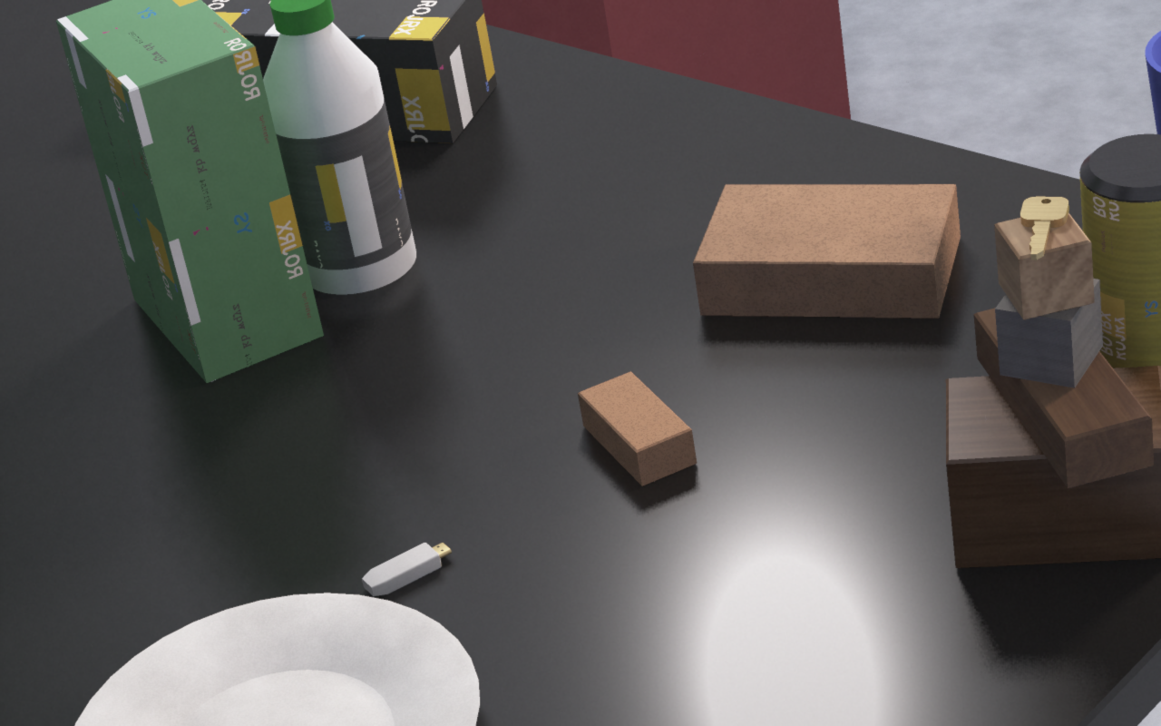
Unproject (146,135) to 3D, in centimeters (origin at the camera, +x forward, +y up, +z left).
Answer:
(126.6, 10.7, 20.5)

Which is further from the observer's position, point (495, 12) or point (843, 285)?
point (495, 12)

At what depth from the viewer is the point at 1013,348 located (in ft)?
3.571

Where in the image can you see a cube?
(1049,342)

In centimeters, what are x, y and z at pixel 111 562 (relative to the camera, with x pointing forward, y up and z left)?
(122.4, -9.1, 21.4)

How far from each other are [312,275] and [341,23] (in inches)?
7.39

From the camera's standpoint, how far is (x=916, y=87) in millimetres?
3376

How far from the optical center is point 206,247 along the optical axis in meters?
1.307

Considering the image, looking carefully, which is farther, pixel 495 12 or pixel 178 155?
pixel 495 12

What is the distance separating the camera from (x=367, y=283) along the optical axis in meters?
1.391

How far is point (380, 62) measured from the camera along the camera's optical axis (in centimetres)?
150.1

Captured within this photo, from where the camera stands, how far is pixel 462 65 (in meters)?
1.520

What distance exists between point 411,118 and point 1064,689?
0.604 metres

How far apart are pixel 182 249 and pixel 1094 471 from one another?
1.546 feet

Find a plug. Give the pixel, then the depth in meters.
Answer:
(404,568), 1.174 meters

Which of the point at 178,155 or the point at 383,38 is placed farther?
the point at 383,38

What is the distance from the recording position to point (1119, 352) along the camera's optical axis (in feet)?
3.772

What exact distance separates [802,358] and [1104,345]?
173mm

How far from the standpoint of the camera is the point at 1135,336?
114.1cm
